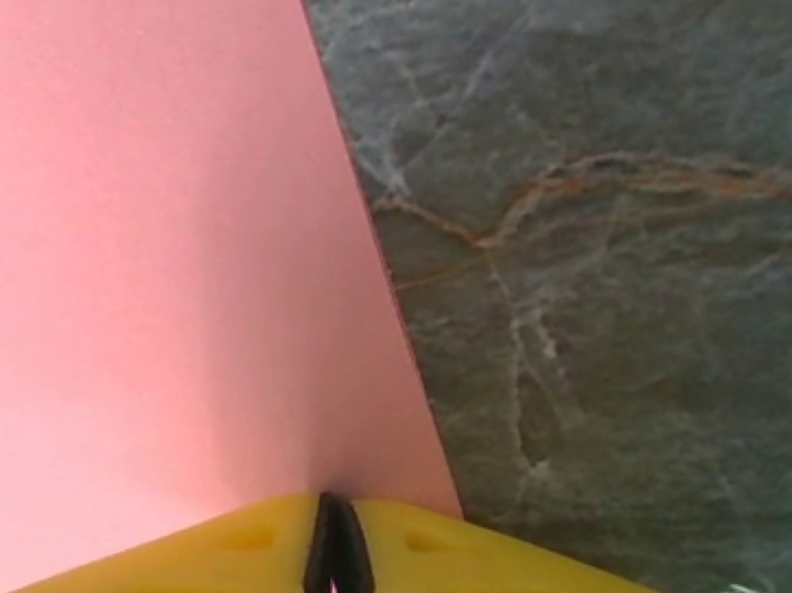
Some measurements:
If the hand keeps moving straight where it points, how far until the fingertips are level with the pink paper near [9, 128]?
0.012 m

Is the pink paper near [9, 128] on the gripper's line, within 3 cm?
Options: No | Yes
No

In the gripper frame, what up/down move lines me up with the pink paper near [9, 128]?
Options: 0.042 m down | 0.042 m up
0.042 m up

